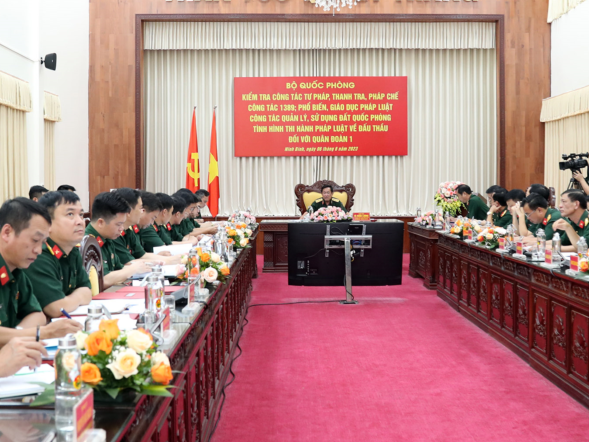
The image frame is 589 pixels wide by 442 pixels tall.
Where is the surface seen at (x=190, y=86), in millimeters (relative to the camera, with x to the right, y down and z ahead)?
(-1706, -2205, 10367)

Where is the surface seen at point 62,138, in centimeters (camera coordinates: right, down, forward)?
(-312, -111, 851)

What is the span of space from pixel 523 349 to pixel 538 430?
1311 millimetres

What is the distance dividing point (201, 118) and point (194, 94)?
0.40 meters

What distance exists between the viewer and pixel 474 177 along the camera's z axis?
10.5 metres

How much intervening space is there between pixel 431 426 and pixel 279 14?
7942mm

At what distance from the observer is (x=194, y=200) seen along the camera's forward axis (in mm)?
7183

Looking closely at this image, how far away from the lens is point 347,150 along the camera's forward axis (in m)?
10.4

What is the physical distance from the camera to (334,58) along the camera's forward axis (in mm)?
10404

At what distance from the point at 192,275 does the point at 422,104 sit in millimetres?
8227

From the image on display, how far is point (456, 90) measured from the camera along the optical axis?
34.3ft

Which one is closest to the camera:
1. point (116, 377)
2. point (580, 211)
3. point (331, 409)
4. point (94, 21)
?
point (116, 377)

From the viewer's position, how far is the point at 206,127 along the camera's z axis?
10.4 m

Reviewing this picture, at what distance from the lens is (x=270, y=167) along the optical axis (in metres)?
10.5

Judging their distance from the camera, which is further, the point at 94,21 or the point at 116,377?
the point at 94,21

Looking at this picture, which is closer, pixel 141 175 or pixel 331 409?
pixel 331 409

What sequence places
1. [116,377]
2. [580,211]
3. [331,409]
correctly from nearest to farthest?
1. [116,377]
2. [331,409]
3. [580,211]

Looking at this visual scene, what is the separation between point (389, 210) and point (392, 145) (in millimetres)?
1084

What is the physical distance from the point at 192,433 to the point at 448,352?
2696 millimetres

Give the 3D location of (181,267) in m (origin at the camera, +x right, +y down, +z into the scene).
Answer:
(-0.57, 0.24, 3.16)

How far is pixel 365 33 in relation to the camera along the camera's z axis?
10.0 metres

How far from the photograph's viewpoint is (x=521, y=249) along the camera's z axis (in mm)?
4503
